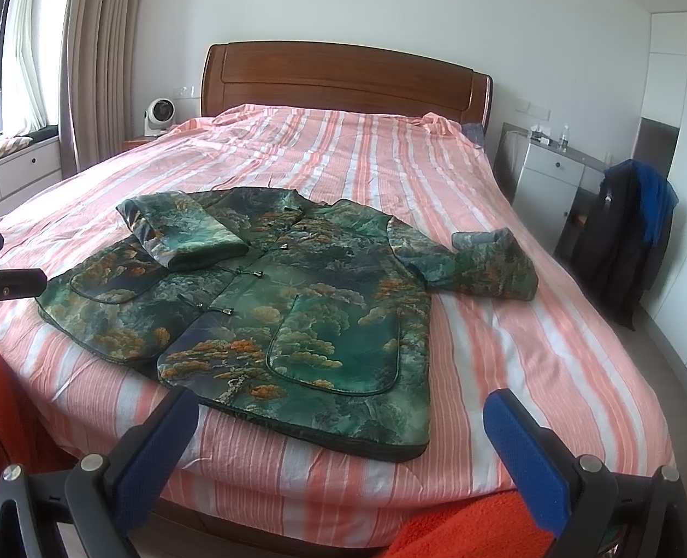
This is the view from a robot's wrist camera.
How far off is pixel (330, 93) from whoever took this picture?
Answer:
72.1in
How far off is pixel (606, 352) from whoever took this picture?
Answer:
17.1in
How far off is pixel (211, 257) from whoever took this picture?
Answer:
19.5in
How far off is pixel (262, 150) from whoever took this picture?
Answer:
51.6in
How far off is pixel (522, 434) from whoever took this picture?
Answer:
3.2in
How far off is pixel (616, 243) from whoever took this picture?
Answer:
51.4in
